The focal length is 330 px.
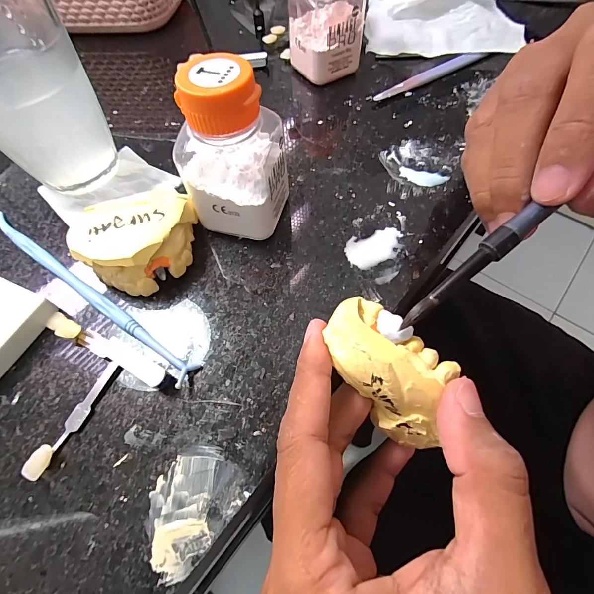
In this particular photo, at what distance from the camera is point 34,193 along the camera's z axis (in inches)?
7.71

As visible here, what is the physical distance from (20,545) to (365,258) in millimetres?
174

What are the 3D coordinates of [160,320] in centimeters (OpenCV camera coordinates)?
(-6.3, 1.1, 15.3)

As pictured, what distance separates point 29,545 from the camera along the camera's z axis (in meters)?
0.112

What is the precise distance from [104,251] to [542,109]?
0.173m

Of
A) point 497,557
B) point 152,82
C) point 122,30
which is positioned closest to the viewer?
point 497,557

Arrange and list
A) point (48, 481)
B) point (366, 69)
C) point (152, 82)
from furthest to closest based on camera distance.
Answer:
point (152, 82)
point (366, 69)
point (48, 481)

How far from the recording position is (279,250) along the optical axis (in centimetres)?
17.0

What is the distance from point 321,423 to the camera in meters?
0.106

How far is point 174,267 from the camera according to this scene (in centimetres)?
15.7

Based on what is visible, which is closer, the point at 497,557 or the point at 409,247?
the point at 497,557

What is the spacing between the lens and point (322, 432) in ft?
0.346

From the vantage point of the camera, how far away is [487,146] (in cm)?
12.8

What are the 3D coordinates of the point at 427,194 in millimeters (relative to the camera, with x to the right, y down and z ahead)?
(73, -57, 185)

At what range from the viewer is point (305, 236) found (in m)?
0.174

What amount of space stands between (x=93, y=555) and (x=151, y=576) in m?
0.021

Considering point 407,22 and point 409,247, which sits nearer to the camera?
point 409,247

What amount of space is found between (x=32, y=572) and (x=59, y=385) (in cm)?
6.3

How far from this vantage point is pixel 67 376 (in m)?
0.141

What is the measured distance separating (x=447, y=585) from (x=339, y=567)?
0.029 m

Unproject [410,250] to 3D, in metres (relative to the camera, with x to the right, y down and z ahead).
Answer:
(0.057, -0.023, 0.167)

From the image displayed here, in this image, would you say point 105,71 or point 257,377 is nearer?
point 257,377

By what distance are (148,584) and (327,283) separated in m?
0.128
